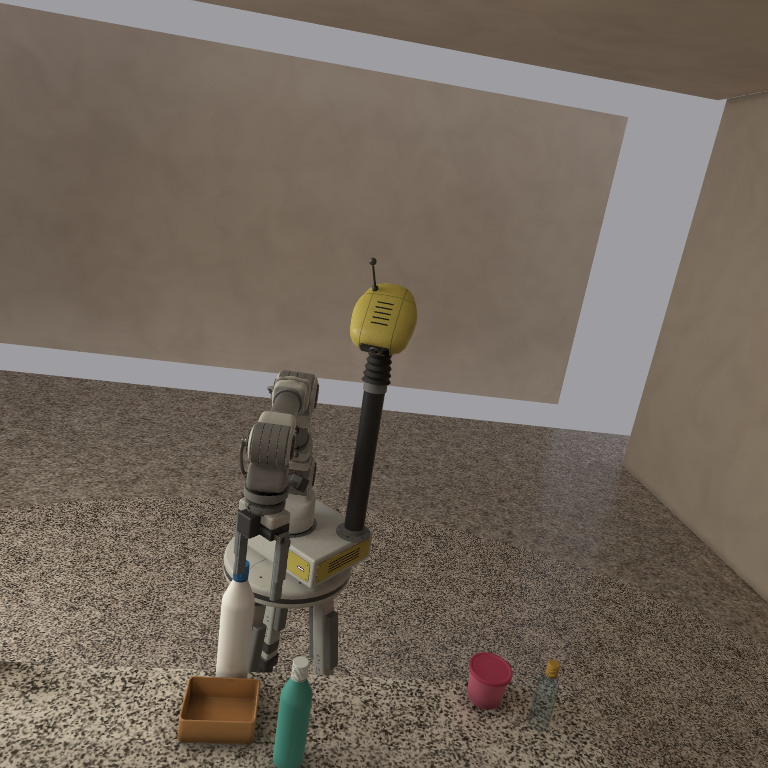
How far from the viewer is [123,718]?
1.200m

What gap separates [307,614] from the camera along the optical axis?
8.996 ft

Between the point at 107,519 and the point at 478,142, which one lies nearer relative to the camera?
the point at 107,519

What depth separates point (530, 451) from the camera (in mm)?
4978

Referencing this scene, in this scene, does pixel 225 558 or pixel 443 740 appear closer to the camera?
pixel 443 740

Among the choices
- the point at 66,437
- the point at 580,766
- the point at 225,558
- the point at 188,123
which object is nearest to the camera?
the point at 580,766

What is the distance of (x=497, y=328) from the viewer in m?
6.001

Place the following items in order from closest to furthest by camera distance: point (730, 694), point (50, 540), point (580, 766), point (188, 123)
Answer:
point (580, 766)
point (730, 694)
point (50, 540)
point (188, 123)

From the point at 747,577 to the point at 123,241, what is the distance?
17.145 ft

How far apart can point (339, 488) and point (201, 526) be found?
0.927m

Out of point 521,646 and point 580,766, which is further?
point 521,646

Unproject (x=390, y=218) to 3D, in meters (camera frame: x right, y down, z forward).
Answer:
(0.058, -1.470, 5.579)

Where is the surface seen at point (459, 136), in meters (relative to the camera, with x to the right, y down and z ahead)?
(0.652, -2.136, 5.422)

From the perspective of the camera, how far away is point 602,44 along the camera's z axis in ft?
11.032

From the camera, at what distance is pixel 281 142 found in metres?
5.293

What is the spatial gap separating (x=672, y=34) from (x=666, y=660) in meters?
2.915

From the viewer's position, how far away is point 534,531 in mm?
3751

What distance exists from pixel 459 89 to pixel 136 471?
3.994m

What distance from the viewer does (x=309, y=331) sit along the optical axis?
582.5 centimetres

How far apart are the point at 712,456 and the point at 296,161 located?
3.923m

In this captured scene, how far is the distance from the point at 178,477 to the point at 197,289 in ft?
7.794

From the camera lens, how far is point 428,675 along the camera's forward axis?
98.52 inches

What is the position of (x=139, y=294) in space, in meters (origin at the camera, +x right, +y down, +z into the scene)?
(-2.165, -0.793, 5.565)
